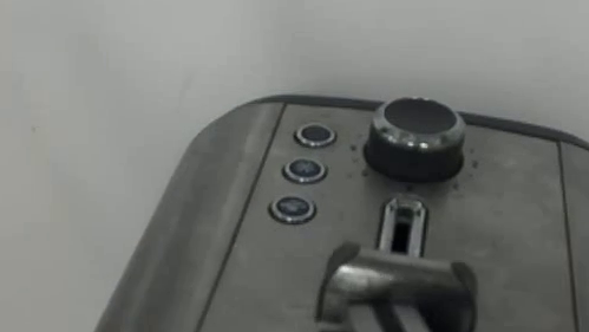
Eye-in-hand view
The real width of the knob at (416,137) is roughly 1.0 inches.
